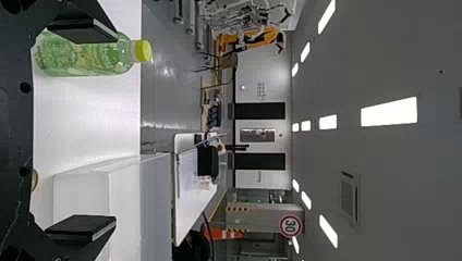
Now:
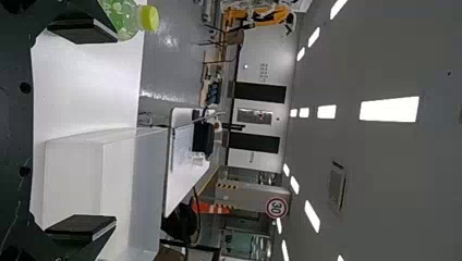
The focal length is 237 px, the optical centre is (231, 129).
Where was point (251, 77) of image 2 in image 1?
[249, 97]
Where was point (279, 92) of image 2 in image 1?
[279, 109]
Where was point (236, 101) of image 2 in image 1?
[238, 122]
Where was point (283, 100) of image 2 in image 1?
[284, 116]
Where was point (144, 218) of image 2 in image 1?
[154, 246]
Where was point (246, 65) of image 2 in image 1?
[243, 86]
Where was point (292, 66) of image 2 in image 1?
[288, 82]
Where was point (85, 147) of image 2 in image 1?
[91, 177]
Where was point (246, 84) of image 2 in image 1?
[245, 104]
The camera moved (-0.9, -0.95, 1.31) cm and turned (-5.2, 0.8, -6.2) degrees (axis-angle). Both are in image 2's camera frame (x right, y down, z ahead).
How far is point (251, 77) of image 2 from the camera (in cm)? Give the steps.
Match in image 1: (249, 97)
Lens distortion: small
Without the rotation = (249, 97) rotated by (5.2, -0.8, 6.2) degrees = (251, 77)
Disparity in x = 251 - 251 = 0 px, too small to triangulate
Depth by eye ≈ 787.6 cm
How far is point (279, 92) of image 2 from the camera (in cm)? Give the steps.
Match in image 1: (279, 109)
Lens distortion: small
Without the rotation = (279, 109) rotated by (5.2, -0.8, 6.2) degrees = (279, 92)
Disparity in x = 279 - 279 = 0 px, too small to triangulate
Depth by eye ≈ 809.5 cm
